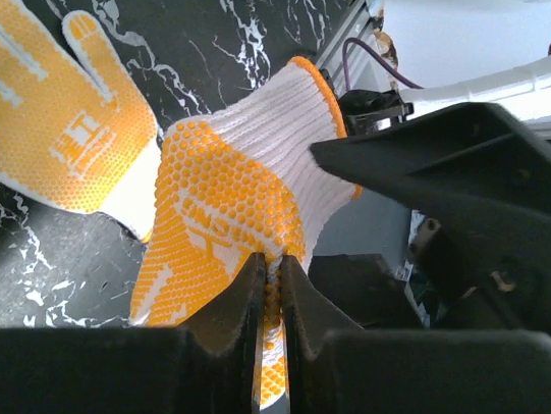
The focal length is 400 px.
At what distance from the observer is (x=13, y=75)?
269 mm

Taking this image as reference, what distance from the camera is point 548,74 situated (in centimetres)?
40.9

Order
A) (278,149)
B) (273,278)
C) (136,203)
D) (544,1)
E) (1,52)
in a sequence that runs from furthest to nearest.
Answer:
1. (544,1)
2. (136,203)
3. (1,52)
4. (278,149)
5. (273,278)

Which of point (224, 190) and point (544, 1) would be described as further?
point (544, 1)

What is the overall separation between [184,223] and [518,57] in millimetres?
711

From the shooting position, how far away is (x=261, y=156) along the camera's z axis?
15.5cm

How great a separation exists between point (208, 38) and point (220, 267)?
33.2cm

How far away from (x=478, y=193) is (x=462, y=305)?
0.069 metres

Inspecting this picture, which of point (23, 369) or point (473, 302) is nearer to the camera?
point (23, 369)

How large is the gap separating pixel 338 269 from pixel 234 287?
0.119m

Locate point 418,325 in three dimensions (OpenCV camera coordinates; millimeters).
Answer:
(73, 61, 202)

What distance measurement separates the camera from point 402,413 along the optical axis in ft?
0.098

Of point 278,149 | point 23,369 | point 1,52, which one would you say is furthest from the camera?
point 1,52

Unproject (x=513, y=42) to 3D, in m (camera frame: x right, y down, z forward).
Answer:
(0.386, -0.266, 0.642)

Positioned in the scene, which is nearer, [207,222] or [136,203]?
[207,222]

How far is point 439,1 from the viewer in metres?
0.645

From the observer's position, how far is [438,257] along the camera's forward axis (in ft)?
0.697

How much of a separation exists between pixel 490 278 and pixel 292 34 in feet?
1.466

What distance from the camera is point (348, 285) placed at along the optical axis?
0.207m

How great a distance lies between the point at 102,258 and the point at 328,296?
0.220 metres

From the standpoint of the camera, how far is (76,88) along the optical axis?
303 millimetres

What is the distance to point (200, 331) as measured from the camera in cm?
7.7

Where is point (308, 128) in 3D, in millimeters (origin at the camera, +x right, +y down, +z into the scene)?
(13, -32, 165)
